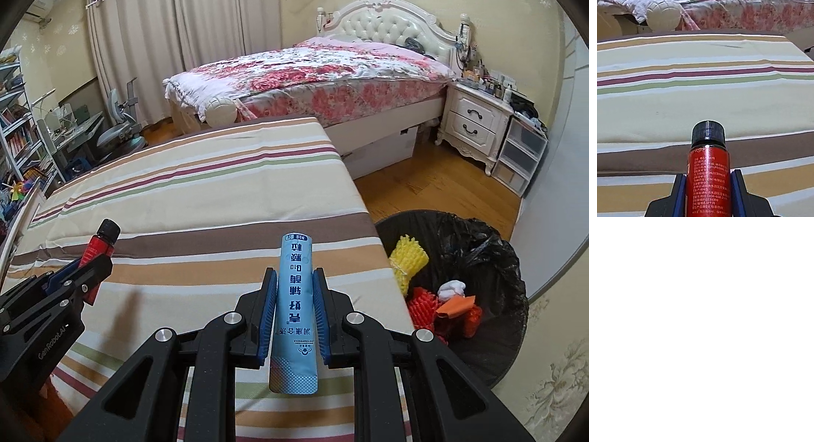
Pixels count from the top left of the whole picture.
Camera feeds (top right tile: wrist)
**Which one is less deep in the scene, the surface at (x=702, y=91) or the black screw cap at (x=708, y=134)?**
the black screw cap at (x=708, y=134)

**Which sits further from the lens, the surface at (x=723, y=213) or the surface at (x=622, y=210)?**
the surface at (x=622, y=210)

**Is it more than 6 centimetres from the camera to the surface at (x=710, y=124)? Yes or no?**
yes

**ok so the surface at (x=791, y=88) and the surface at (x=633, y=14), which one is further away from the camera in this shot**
the surface at (x=633, y=14)

